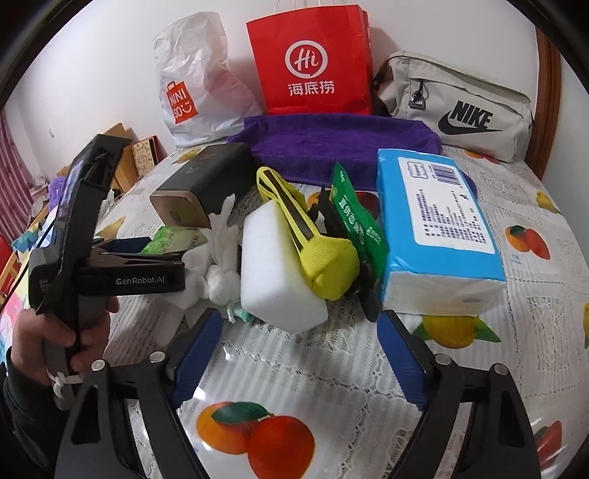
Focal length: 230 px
[request] Roughly how far is pixel (235,100) from pixel (287,184) in the actual scene? Tell me briefly.
[reply] Around 15.0 in.
[request] Which of these is closer to the viewer: pixel (272,149) or pixel (287,184)? Tell me briefly.
[reply] Pixel (287,184) is in front.
[request] what is distance of pixel (427,149) to the camera
Tell me briefly.
[reply] Somewhere near 10.5 in.
